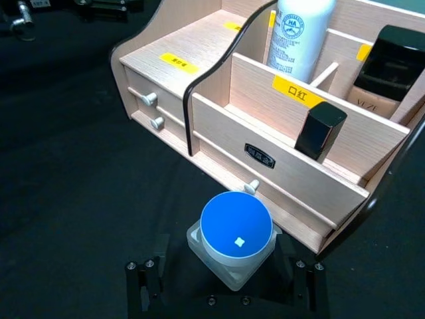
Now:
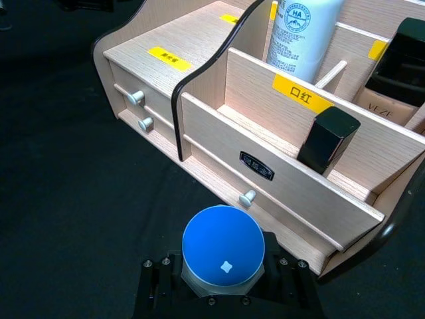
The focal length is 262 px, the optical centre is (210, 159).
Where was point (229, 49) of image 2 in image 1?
[233, 54]
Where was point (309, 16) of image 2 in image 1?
[303, 25]
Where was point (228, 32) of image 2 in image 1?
[231, 38]
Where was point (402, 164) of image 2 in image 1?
[386, 151]
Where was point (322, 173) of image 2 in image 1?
[316, 159]
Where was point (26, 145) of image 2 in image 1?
[49, 144]
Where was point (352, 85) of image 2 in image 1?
[344, 84]
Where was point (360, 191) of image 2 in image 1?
[353, 178]
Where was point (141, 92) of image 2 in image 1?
[154, 94]
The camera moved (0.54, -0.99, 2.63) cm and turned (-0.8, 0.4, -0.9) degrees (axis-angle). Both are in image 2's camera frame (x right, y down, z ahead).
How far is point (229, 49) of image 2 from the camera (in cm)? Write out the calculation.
Same point in image 1: (233, 54)
Lens distortion: small
With the camera's turn undone = (233, 54) rotated by (0.8, -0.4, 0.9) degrees = (233, 50)
Shift in x = 233 - 229 = 4 px, too small to triangulate
Estimated depth ~ 21.8 cm
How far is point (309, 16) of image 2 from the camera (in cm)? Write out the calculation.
Same point in image 1: (303, 25)
Lens distortion: small
With the camera's turn undone = (303, 25) rotated by (0.8, -0.4, 0.9) degrees = (304, 22)
Shift in y = 22 - 16 = 6 px, too small to triangulate
Estimated depth ~ 17.2 cm
